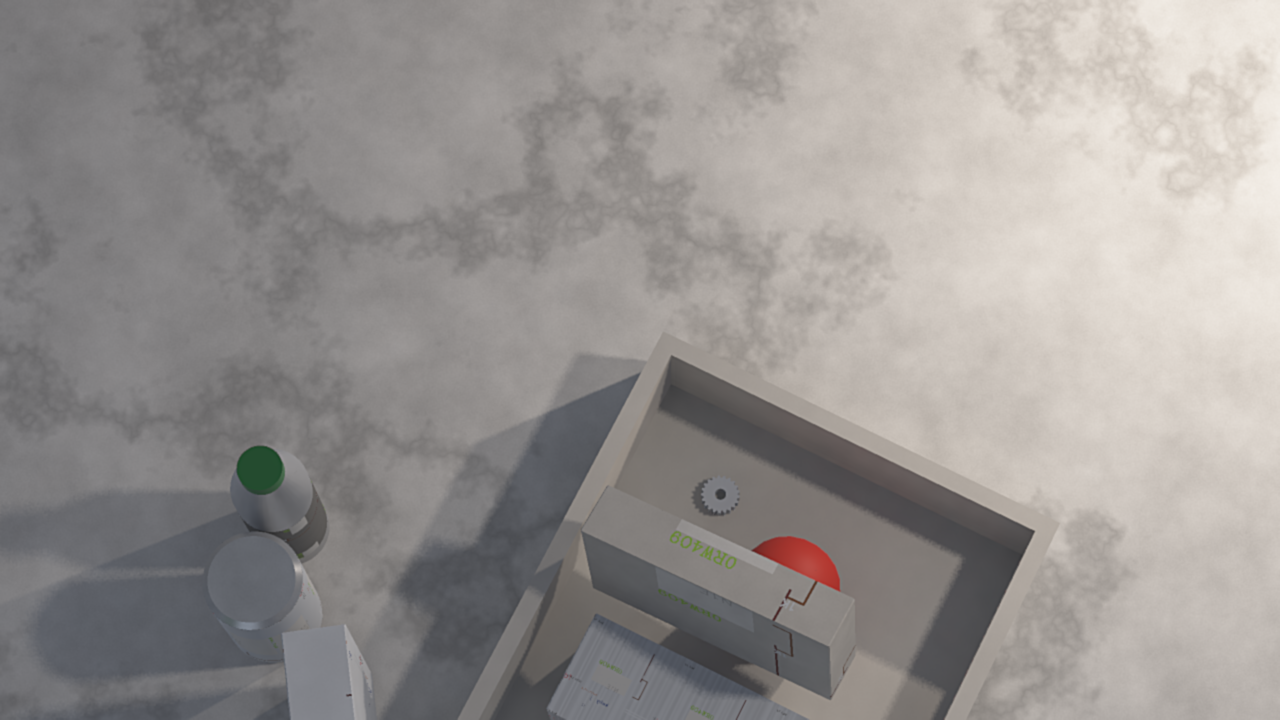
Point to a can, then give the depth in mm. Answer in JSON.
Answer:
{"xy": [260, 593], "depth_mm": 1882}

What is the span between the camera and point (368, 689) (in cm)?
193.9

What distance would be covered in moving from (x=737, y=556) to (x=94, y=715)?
0.473m

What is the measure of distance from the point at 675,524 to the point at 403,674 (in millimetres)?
250

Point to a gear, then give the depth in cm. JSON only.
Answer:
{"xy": [717, 503], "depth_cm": 201.0}

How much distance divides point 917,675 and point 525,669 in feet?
0.887

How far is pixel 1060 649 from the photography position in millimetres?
1991

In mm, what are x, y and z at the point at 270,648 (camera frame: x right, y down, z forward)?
(-249, 195, 1941)

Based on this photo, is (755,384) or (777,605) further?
(755,384)

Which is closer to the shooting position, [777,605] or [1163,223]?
[777,605]

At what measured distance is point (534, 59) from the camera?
212.1cm

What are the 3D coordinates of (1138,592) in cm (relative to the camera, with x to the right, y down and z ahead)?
(34.7, 16.2, 200.2)

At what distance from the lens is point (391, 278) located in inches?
81.61

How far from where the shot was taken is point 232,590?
1883mm

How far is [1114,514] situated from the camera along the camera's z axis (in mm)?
2018

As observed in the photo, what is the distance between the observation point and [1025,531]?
1.951 metres

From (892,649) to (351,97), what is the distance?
0.565 metres

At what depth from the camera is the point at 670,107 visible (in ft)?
6.920
